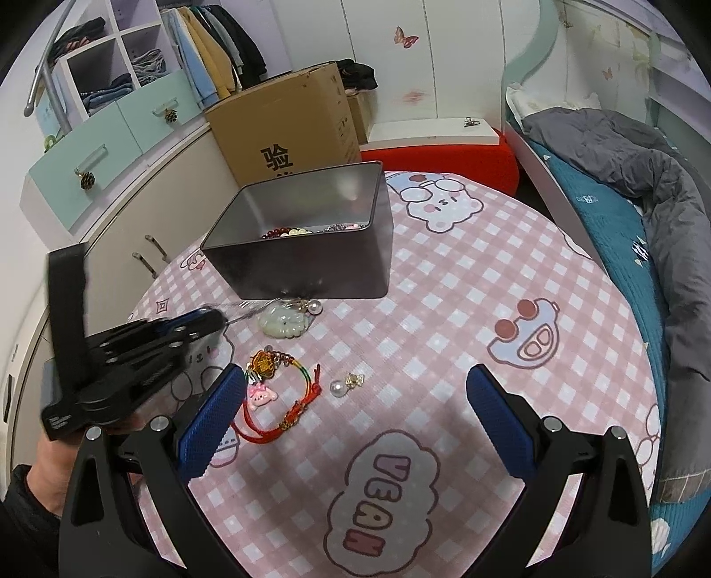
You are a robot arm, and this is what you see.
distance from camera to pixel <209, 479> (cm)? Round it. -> ~14 cm
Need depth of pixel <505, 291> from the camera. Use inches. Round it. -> ~7 in
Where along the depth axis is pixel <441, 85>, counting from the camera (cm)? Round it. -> ~110 cm
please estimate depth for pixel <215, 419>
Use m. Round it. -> ~0.08 m
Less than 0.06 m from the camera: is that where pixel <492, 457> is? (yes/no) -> no
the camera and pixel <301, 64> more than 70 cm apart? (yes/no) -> yes
